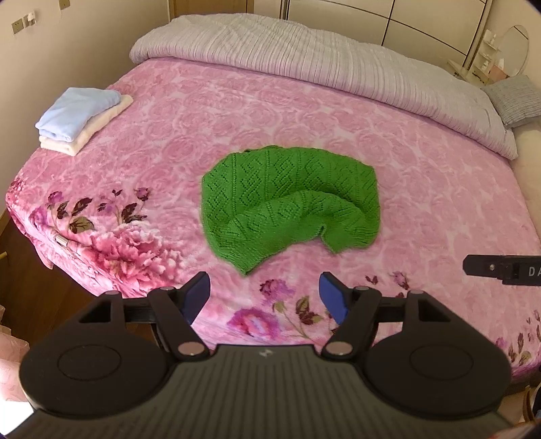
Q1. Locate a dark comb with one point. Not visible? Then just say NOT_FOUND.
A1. NOT_FOUND

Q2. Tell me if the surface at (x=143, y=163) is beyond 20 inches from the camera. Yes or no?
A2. yes

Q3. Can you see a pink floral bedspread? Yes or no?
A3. yes

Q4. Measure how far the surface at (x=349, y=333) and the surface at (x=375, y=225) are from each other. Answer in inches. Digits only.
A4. 20.2

